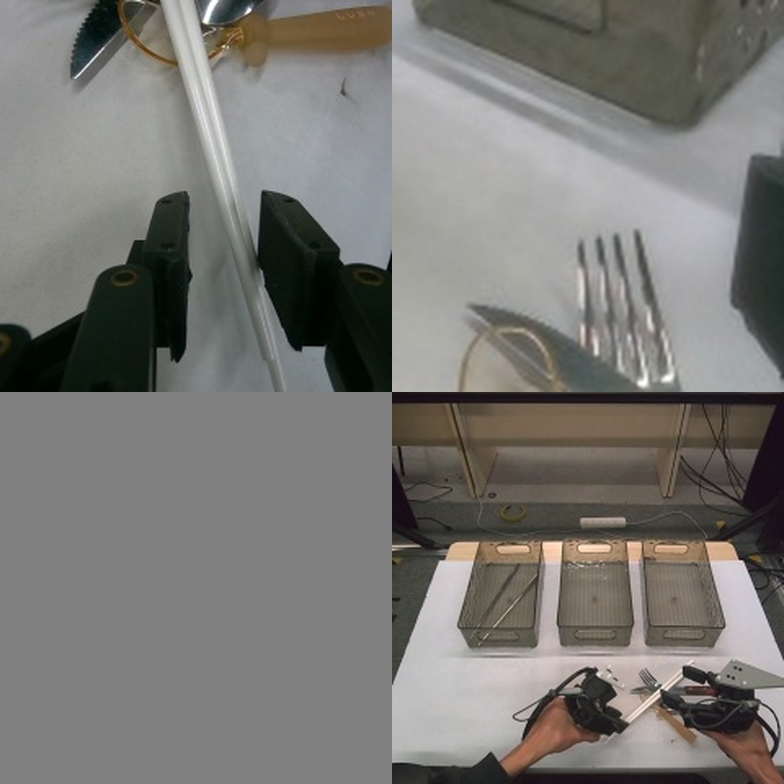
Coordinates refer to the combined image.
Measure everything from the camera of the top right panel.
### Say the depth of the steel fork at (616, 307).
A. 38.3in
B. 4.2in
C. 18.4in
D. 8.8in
D.

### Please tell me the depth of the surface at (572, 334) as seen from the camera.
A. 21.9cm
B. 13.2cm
A.

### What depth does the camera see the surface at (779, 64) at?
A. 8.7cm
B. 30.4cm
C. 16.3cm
B.

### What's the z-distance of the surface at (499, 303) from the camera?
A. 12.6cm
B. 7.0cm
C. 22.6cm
C.

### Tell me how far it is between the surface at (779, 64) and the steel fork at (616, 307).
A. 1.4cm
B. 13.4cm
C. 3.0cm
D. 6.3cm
B.

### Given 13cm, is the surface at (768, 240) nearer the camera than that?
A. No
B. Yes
B.

